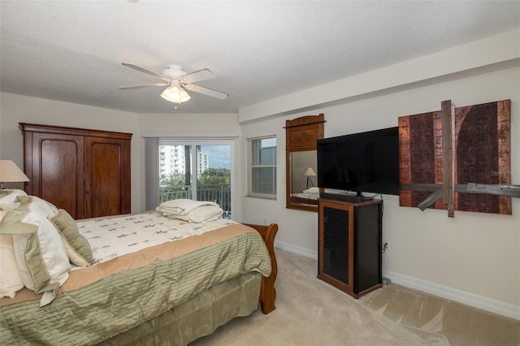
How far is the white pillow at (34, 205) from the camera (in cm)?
171.3
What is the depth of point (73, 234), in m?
1.468
